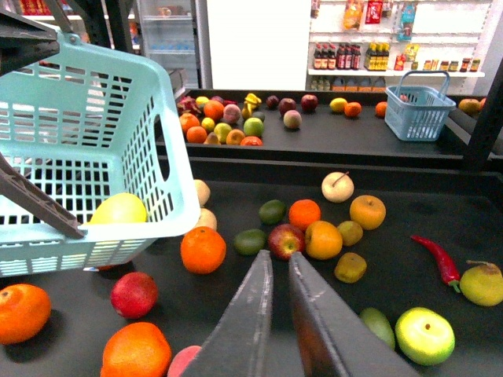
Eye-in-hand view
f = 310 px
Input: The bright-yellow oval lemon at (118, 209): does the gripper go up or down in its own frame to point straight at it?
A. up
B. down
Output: B
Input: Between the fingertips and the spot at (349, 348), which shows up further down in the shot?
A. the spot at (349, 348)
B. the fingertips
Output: A
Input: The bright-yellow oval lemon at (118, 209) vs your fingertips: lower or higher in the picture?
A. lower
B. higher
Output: B
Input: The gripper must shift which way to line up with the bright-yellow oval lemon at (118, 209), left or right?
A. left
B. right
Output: A
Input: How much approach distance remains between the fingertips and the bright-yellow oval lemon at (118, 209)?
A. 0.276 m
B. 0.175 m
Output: A
